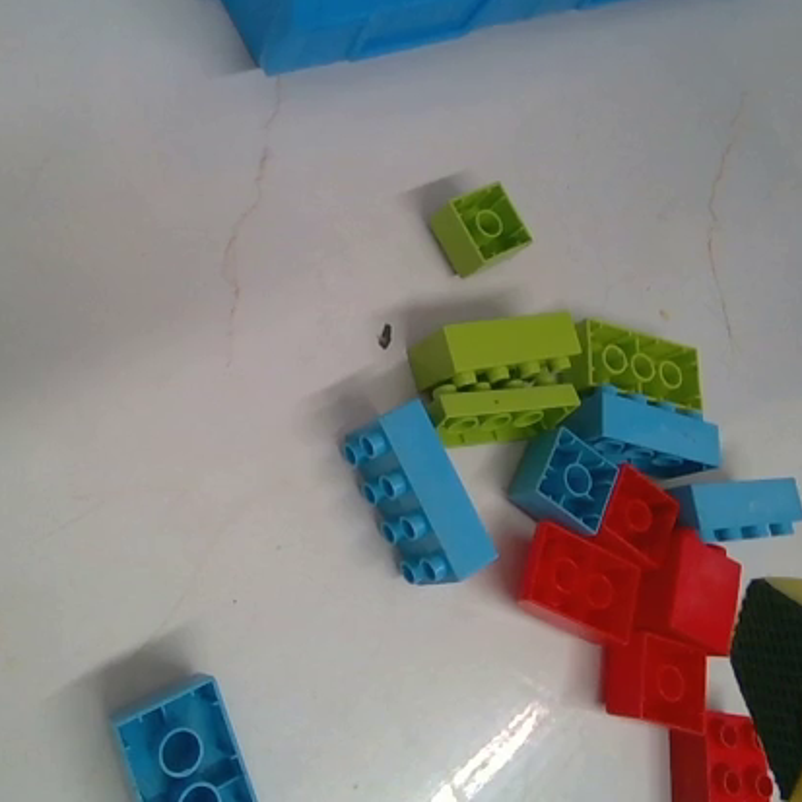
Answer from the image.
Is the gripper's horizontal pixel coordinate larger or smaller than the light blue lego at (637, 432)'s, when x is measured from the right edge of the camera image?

larger

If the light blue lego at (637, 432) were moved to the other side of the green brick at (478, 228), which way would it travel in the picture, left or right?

left

